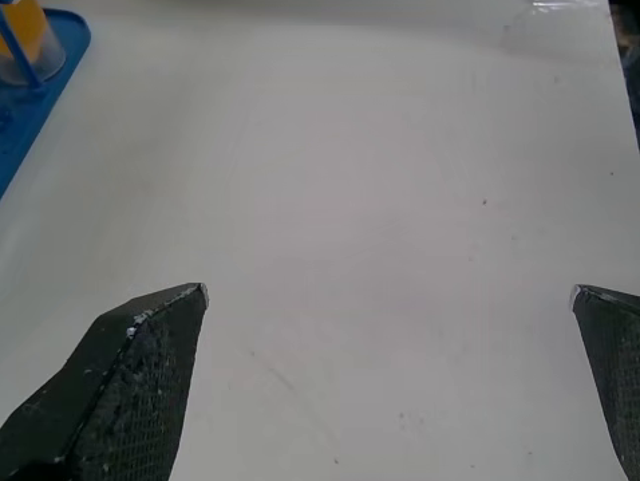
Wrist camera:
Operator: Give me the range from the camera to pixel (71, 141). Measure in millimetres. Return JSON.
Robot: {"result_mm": 222}
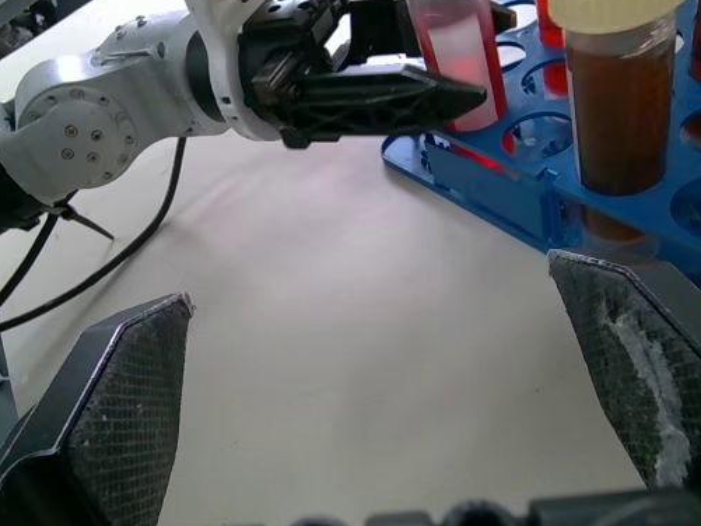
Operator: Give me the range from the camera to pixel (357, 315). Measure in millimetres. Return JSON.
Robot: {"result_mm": 257}
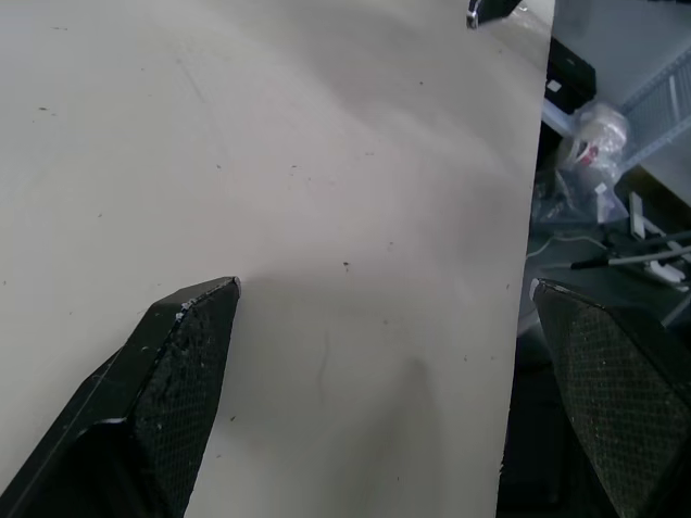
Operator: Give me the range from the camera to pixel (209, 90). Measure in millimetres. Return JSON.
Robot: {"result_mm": 136}
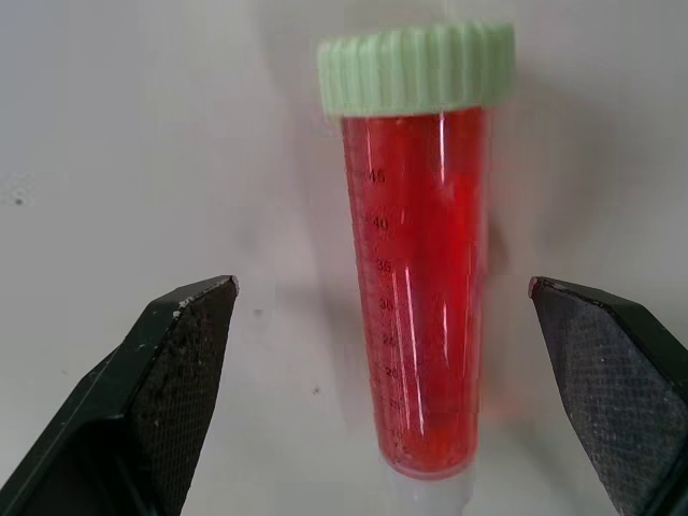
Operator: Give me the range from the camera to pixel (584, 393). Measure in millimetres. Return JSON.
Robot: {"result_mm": 78}
